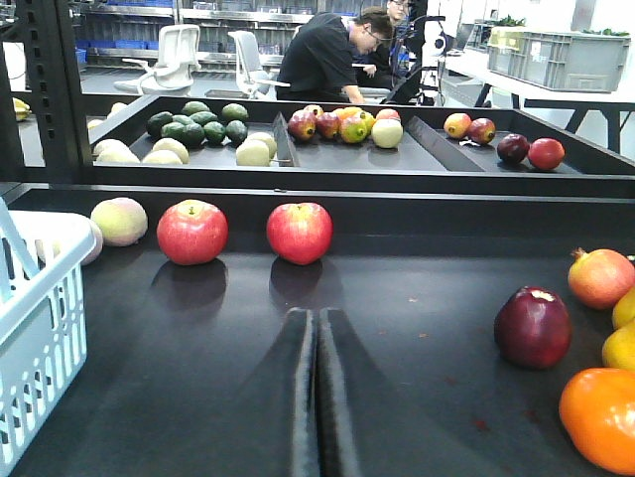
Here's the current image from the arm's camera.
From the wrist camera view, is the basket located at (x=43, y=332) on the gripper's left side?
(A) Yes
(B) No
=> A
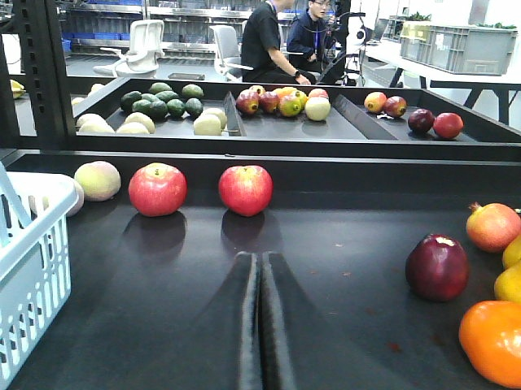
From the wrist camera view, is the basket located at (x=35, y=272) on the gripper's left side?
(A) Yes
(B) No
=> A
